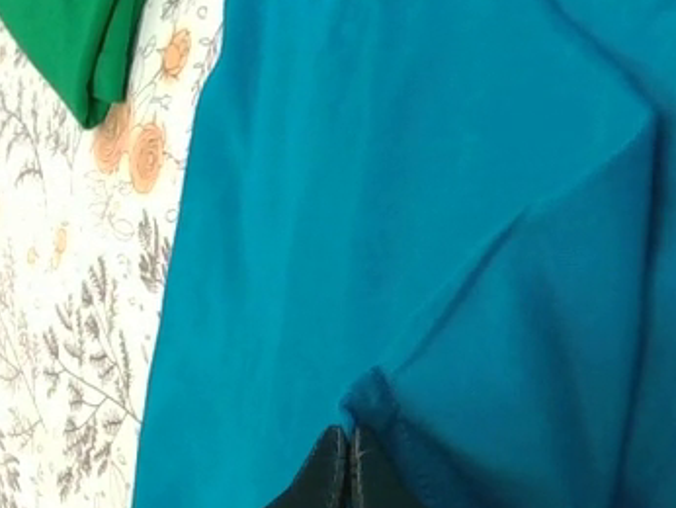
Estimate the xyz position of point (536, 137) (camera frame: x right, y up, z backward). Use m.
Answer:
(0.037, 0.022, -0.146)

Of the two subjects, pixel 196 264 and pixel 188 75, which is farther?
pixel 188 75

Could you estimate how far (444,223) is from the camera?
159 mm

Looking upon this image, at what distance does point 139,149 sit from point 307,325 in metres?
0.15

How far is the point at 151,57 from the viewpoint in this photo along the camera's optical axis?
1.001 ft

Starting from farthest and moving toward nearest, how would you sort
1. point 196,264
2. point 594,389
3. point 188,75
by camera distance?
point 188,75, point 196,264, point 594,389

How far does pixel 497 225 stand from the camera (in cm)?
14.7

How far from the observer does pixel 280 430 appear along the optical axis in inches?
7.46

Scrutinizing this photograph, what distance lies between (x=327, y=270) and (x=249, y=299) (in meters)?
0.04

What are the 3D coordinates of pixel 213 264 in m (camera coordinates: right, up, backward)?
(-0.036, -0.003, -0.225)

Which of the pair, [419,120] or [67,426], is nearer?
[419,120]

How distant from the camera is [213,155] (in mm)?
234

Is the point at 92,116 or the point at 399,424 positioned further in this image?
the point at 92,116

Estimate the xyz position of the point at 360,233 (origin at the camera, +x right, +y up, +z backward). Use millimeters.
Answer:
(5, 4, -176)

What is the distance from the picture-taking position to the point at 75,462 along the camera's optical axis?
0.32m

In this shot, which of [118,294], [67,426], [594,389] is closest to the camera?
[594,389]

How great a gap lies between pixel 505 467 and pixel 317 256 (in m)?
0.07

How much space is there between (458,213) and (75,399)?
22.7cm

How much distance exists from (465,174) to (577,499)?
0.07m

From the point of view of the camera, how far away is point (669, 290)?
120 millimetres

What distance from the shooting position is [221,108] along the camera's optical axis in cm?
23.4

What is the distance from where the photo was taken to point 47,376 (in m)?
0.35

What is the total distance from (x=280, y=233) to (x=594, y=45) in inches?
3.60
